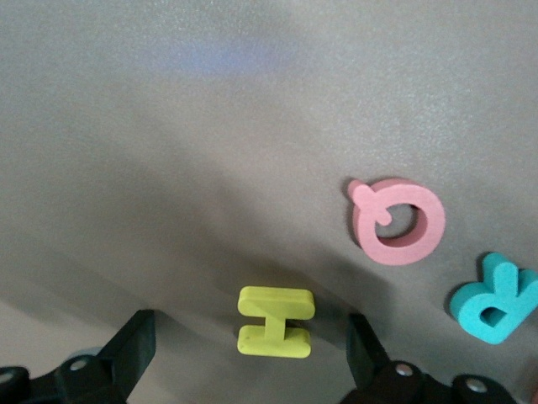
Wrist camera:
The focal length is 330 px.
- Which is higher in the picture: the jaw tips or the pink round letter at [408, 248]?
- The pink round letter at [408, 248]
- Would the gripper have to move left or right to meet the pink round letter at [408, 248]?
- Right
